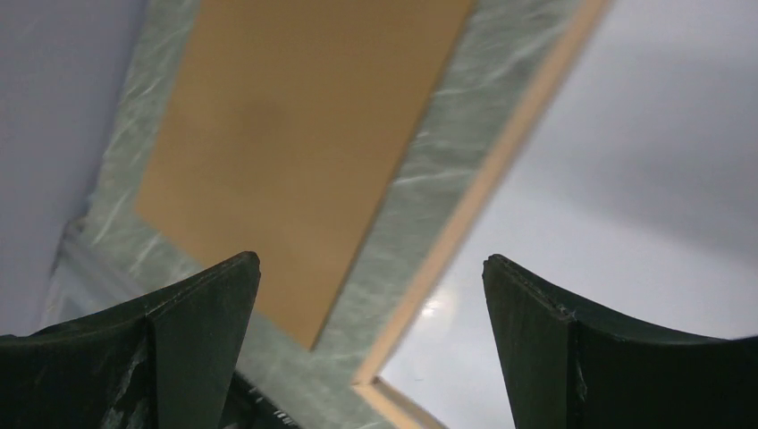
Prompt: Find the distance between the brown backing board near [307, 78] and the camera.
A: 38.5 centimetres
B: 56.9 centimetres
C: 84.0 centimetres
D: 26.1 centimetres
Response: A

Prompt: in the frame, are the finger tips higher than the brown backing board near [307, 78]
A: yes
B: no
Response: B

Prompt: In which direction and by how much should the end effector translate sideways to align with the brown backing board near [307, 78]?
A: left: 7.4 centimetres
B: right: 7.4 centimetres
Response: A

